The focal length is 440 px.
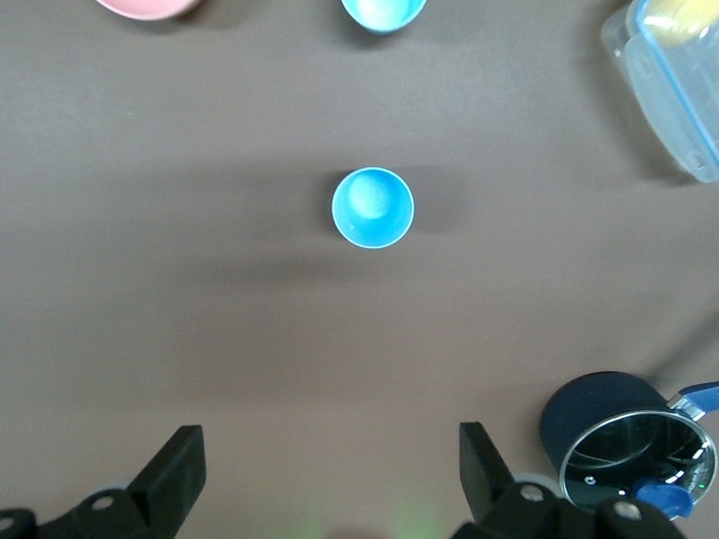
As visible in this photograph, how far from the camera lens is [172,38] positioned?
1.429ft

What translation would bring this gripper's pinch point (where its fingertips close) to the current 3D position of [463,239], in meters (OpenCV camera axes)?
(0.125, -0.096, 0.330)

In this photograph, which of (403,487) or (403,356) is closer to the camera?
(403,356)

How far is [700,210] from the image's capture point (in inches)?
18.49

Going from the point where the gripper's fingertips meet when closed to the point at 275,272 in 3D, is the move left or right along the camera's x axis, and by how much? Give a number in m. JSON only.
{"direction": "left", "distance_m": 0.092}

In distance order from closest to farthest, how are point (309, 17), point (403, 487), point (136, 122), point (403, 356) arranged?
1. point (309, 17)
2. point (136, 122)
3. point (403, 356)
4. point (403, 487)

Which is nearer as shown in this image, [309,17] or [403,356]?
[309,17]

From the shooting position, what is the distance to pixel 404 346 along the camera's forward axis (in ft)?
1.78

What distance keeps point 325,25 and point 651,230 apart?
0.41m

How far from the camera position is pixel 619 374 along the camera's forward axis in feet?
1.77

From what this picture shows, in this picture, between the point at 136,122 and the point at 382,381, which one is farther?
the point at 382,381

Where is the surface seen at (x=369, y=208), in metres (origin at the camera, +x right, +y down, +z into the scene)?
(0.007, -0.069, 0.479)

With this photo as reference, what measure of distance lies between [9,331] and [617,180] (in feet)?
2.49

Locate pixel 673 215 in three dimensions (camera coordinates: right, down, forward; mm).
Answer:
(342, -62, 473)

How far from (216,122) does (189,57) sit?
0.220 feet

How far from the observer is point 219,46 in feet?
1.43

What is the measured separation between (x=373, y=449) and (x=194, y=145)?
450mm

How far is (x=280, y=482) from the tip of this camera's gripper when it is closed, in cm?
53.4

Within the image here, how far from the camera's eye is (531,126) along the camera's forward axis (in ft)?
1.47

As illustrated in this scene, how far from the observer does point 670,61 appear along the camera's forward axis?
0.36 metres

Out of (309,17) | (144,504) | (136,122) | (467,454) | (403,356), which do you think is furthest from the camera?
(403,356)

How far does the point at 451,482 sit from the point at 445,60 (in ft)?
1.79

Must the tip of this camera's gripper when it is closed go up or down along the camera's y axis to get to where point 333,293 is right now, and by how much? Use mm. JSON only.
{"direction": "up", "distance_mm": 33}

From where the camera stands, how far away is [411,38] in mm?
427

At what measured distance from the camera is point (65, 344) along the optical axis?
562mm

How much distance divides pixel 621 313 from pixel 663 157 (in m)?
0.18

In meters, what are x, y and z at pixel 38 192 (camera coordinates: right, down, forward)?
(-0.372, -0.091, 0.495)
